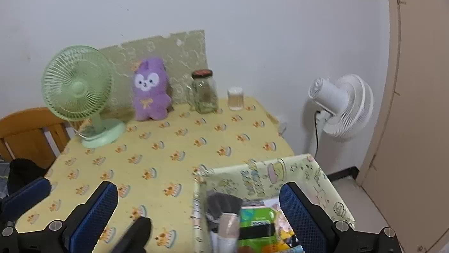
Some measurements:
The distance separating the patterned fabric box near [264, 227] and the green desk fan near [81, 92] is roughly 51 centimeters.
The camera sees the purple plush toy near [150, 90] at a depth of 65 centimeters.
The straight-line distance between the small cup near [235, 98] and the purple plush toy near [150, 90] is 29 centimeters.
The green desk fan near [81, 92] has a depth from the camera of 45 centimeters.
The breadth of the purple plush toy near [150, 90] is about 13 centimeters.
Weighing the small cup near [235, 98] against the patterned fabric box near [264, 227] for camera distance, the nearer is the patterned fabric box.
